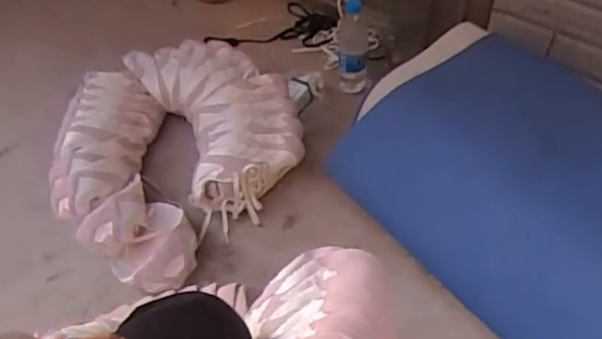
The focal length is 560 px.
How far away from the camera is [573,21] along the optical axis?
3.129ft

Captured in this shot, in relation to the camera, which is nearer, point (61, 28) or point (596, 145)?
point (596, 145)

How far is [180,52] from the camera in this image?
1181 mm

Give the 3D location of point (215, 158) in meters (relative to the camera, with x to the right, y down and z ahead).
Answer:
(-0.154, -0.020, 1.007)

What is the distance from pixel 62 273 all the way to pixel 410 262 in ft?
2.00

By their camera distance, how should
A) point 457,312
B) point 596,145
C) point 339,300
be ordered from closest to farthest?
1. point 339,300
2. point 457,312
3. point 596,145

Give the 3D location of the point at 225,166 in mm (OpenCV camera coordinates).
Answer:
(-132, -5, 984)

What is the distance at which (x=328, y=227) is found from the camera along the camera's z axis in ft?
3.27

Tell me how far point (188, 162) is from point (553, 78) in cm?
67.8

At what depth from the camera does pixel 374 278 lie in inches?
21.23

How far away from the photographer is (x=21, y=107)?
1.27m

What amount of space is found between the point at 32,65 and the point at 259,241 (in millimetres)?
666

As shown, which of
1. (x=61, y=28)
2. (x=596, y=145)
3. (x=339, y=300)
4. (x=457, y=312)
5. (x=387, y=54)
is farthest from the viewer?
(x=387, y=54)

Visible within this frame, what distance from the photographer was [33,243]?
3.373ft

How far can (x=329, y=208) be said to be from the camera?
1016 millimetres

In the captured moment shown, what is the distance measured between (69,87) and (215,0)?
0.44 m

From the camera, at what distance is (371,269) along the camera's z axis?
552mm

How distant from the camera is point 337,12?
4.357 ft

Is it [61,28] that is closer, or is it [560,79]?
[560,79]

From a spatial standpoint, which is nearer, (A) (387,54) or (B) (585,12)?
(B) (585,12)

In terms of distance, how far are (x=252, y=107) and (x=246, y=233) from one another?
9.13 inches

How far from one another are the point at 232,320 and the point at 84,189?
1.839ft

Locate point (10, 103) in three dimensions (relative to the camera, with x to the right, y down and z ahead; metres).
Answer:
(-0.660, -0.150, 1.276)
